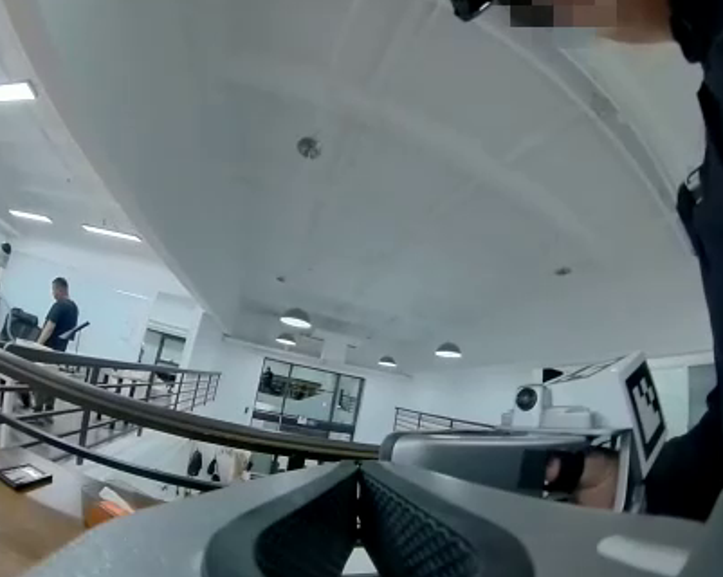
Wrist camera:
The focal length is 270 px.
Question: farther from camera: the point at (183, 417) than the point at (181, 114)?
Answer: Nope

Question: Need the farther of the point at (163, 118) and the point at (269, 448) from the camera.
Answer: The point at (163, 118) is more distant.

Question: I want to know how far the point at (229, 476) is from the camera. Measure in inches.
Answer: That's 248.0 inches.

